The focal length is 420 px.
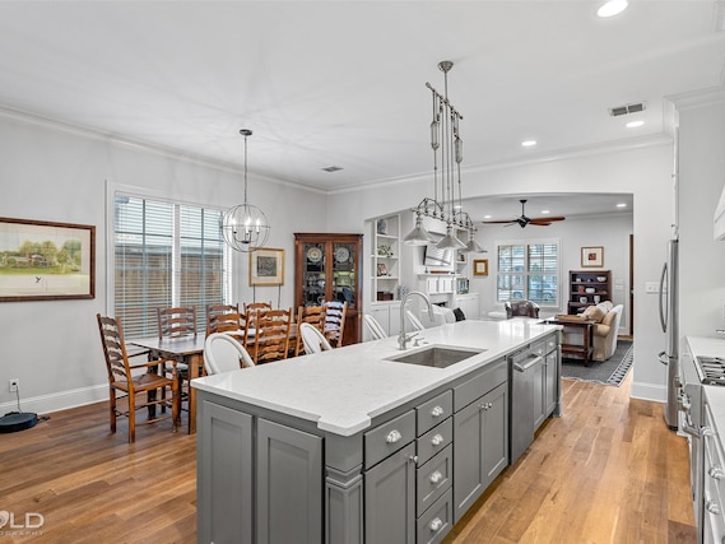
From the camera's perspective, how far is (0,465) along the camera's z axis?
296cm

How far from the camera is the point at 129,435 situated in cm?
347

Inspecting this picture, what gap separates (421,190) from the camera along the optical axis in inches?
243

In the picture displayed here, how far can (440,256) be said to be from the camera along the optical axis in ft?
29.4

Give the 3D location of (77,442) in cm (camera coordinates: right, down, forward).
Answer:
(-225, 135, 336)

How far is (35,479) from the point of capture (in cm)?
277

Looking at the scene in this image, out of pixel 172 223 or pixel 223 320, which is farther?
pixel 172 223

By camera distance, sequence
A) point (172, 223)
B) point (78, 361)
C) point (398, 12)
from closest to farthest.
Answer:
point (398, 12), point (78, 361), point (172, 223)

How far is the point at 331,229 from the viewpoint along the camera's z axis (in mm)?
7182

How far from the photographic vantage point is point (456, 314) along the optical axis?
8.01 m

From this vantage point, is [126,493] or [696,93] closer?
[126,493]

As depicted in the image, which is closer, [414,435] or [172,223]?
[414,435]

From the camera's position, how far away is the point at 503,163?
542cm

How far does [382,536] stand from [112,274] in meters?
4.13

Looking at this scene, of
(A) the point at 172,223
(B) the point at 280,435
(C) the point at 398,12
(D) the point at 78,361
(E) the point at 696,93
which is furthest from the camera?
(A) the point at 172,223

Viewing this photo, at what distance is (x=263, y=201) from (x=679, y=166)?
191 inches

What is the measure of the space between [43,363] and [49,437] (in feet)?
2.89

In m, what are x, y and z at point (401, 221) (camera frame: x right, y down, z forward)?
(0.74, -0.95, 7.89)

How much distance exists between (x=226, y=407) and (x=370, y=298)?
5060 millimetres

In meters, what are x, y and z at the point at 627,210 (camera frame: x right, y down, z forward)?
(5.75, -1.33, 9.16)

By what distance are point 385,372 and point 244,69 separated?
2343 millimetres

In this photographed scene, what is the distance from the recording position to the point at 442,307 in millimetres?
8492

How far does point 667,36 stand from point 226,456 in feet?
11.3
